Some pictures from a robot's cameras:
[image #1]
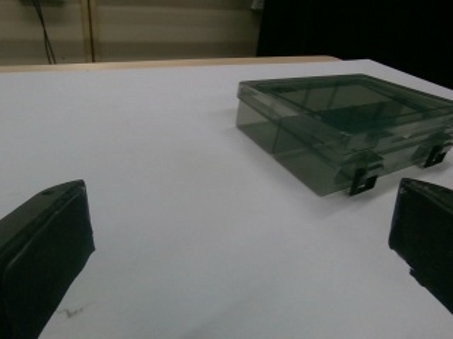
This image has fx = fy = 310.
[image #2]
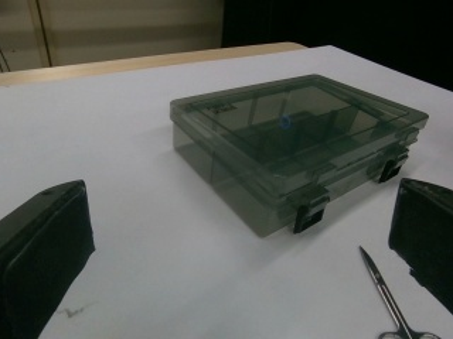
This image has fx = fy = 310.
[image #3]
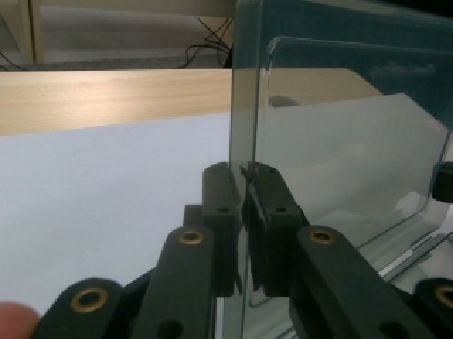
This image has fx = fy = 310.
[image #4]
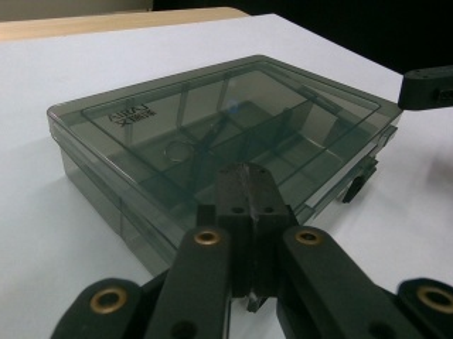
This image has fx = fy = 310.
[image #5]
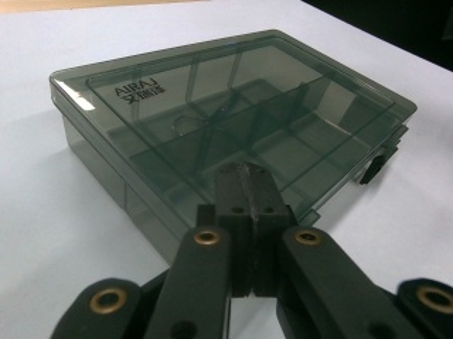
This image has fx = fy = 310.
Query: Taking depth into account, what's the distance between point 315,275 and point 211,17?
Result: 39.4 centimetres
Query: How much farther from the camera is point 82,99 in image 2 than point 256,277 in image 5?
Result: 25.6 centimetres
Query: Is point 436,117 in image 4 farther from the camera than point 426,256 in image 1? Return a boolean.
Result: true
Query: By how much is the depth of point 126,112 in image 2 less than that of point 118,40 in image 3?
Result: 128.8 centimetres
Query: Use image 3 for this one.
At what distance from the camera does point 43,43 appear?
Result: 136.2 centimetres
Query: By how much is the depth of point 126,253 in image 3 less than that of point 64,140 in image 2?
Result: 10.4 centimetres
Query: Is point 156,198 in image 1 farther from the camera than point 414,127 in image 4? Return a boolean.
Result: false
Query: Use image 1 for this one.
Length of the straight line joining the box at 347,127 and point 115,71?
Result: 30.9 centimetres
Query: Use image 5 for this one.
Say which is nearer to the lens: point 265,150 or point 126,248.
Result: point 126,248
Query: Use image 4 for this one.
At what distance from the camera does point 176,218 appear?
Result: 12.2 centimetres
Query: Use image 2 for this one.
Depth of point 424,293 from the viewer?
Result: 20.4 centimetres
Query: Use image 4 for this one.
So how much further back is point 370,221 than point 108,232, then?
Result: 6.1 centimetres
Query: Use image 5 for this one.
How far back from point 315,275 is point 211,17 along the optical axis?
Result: 33.0 centimetres
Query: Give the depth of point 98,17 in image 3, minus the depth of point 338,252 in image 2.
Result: 145.2 centimetres
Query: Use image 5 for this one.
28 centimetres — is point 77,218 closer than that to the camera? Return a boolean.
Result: true
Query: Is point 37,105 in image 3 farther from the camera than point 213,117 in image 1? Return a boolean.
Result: false
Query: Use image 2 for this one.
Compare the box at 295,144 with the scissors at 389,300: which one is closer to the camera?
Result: the scissors
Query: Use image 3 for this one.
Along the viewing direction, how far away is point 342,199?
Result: 18.9 centimetres
